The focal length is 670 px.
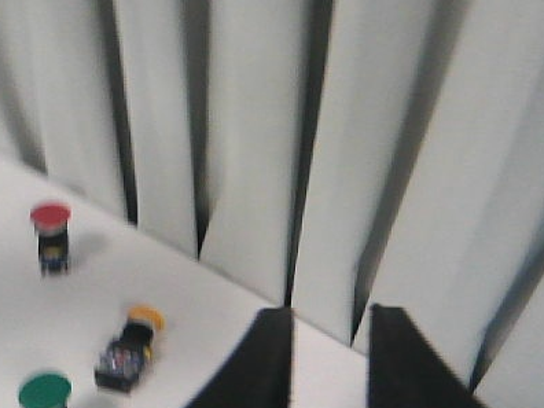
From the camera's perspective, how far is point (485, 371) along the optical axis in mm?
624

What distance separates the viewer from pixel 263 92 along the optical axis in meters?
0.576

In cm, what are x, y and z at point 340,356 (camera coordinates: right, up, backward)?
(7.1, -15.8, -70.0)

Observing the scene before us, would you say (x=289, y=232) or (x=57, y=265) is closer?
(x=289, y=232)

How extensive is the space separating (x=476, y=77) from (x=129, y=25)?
318 millimetres

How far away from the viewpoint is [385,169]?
565 millimetres

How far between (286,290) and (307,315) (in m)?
0.035

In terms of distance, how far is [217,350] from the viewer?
0.692m

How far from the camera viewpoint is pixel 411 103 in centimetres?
53.1

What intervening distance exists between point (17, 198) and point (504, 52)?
616 millimetres

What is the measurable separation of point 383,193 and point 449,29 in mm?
152

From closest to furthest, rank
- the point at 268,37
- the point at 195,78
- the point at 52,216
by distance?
the point at 268,37 < the point at 195,78 < the point at 52,216

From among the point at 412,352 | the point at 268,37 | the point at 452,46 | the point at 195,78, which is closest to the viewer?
the point at 412,352

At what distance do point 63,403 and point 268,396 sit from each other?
50.7 cm

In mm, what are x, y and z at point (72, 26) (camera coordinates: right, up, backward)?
(-192, 171, -673)

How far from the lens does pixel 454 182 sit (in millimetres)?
502

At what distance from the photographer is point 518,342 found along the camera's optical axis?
562 millimetres

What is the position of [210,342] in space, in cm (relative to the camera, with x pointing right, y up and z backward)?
(-6.1, -14.1, -69.9)

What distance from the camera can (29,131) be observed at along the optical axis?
877 mm

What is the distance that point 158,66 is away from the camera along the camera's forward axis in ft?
2.062

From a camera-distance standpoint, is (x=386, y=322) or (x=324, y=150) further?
(x=324, y=150)

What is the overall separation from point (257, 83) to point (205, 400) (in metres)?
0.502

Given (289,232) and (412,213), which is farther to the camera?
(289,232)
